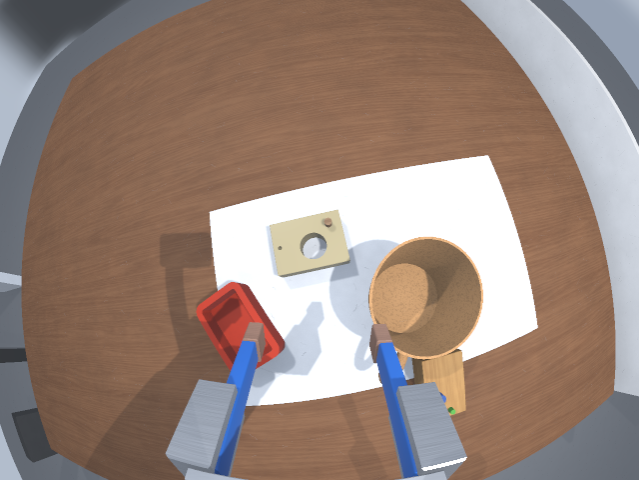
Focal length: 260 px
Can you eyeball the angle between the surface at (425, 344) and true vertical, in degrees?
5
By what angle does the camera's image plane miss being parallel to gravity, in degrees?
77
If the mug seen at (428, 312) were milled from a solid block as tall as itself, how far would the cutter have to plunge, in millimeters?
87
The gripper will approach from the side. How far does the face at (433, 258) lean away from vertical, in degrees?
6
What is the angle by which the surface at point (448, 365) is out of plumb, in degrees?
90
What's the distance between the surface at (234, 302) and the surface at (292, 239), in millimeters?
99
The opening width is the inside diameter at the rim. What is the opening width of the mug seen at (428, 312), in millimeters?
94
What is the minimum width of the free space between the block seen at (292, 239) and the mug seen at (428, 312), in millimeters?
30
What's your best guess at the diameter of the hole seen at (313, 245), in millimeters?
28
